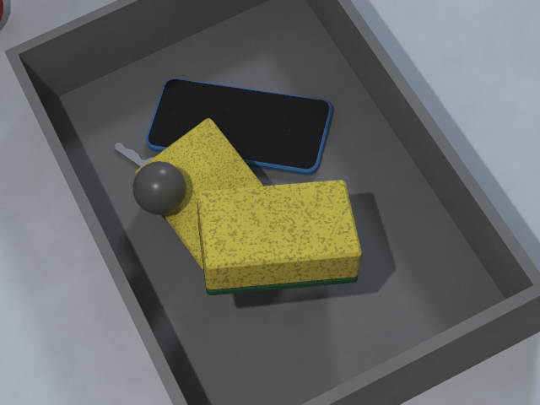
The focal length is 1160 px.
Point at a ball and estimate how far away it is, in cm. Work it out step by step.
Pixel: (159, 187)
Edge pixels: (132, 188), (186, 188)
Apparent span = 186 - 132 = 54 px
True span ~ 3.9 cm
Distance = focal length * true span / apparent span = 1160 * 3.9 / 54 = 83.8 cm
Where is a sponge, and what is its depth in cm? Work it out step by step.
Pixel: (278, 237)
Edge pixels: (200, 243), (356, 229)
Apparent span = sqrt((356 - 200)**2 + (243 - 229)**2) = 157 px
True span ~ 10.8 cm
Distance = focal length * true span / apparent span = 1160 * 10.8 / 157 = 79.8 cm
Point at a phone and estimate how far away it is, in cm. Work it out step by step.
Pixel: (245, 123)
Edge pixels: (154, 112), (325, 139)
Apparent span = sqrt((325 - 154)**2 + (139 - 112)**2) = 173 px
True span ~ 14.4 cm
Distance = focal length * true span / apparent span = 1160 * 14.4 / 173 = 96.6 cm
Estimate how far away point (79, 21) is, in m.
0.92
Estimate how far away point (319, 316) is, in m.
0.86
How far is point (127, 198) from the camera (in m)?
0.93
